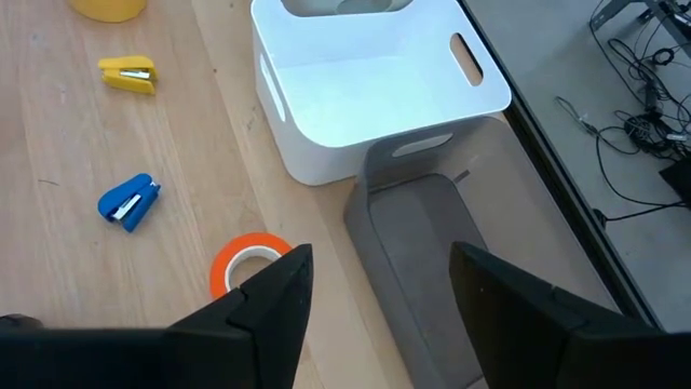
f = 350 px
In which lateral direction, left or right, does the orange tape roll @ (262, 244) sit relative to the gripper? Confirmed: left.
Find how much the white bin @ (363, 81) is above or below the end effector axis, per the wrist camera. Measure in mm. Nudge it 40mm up.
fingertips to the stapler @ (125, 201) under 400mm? yes
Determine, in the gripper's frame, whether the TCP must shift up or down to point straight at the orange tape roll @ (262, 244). The gripper should go down.
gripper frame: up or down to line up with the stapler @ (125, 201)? The gripper should go down.
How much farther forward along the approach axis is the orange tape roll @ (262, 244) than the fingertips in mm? Around 122mm forward.
